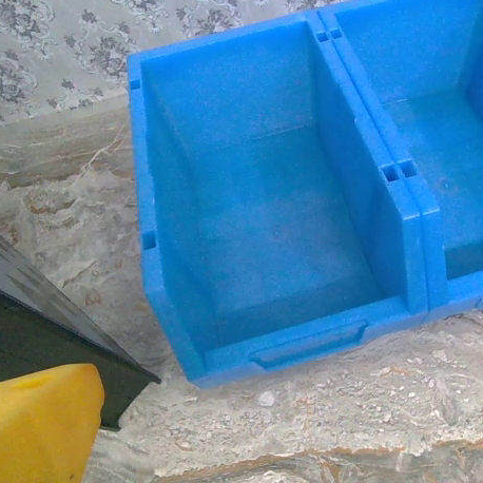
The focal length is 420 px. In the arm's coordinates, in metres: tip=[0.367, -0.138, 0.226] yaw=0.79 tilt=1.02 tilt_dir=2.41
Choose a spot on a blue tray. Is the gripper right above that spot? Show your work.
Blue tray: pixel (364, 169)
Going straight down, the gripper lands at: (327, 458)
Gap right in the picture ≈ 0.031 m
Gap up in the picture ≈ 0.159 m
Picture right, in the arm's axes = (cos(yaw), sin(yaw)) = (cos(0.79), sin(0.79)) = (0.704, 0.710)
Picture up, in the arm's axes = (-sin(yaw), cos(yaw)) = (-0.710, 0.704)
Move = gap right × picture right + gap up × picture up = 0.031 × (0.704, 0.710) + 0.159 × (-0.710, 0.704) = (-0.091, 0.134) m
Target = tip + move = (0.367, -0.138) + (-0.091, 0.134) = (0.276, -0.004) m
Length of the move = √((-0.091)² + 0.134²) = 0.162 m
Lined up (within 0.02 m)? 0.162 ≥ 0.02, so no
